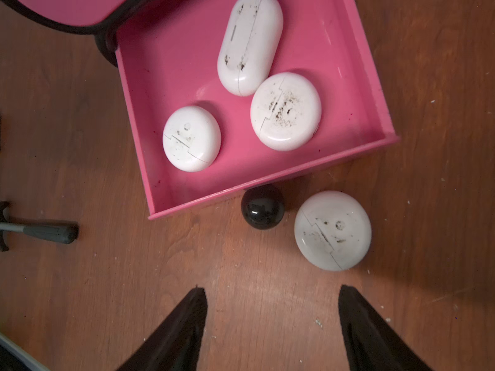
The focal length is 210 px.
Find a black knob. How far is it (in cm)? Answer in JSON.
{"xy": [262, 204], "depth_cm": 13.7}
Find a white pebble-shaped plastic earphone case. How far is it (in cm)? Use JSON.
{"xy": [332, 223], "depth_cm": 13.2}
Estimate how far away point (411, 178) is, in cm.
13.8
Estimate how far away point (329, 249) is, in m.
0.132
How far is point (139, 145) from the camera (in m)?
0.166
